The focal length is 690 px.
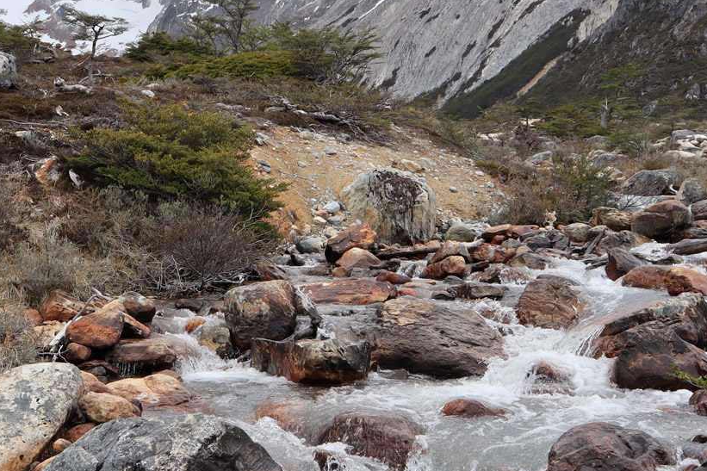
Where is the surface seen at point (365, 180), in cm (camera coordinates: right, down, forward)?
(9, -120, 1517)

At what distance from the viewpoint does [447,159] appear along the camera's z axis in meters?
20.4

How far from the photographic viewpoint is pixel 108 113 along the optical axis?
51.7ft

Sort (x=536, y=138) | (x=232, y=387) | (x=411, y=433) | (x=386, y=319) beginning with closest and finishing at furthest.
1. (x=411, y=433)
2. (x=232, y=387)
3. (x=386, y=319)
4. (x=536, y=138)

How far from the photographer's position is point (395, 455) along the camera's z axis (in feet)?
19.2

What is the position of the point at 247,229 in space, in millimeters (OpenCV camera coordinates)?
(-1822, -105, 11363)

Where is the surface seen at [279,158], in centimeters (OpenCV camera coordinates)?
(-184, -180, 1616)

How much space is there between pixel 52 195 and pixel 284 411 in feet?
22.0

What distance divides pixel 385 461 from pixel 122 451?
2259 millimetres

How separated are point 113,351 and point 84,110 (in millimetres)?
10424

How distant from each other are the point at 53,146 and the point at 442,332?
8.49 m

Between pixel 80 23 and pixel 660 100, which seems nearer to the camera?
pixel 80 23

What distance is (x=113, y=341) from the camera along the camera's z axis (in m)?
7.02

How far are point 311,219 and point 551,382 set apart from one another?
7903mm

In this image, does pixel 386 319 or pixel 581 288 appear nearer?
pixel 386 319

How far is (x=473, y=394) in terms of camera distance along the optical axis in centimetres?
737

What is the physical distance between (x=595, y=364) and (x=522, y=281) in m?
3.65

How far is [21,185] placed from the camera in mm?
11063

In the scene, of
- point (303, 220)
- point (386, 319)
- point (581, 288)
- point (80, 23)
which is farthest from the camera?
point (80, 23)

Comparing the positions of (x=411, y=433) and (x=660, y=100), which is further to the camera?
(x=660, y=100)

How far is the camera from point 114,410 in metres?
5.56

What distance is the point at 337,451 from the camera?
577 cm

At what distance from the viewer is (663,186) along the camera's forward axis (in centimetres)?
2084
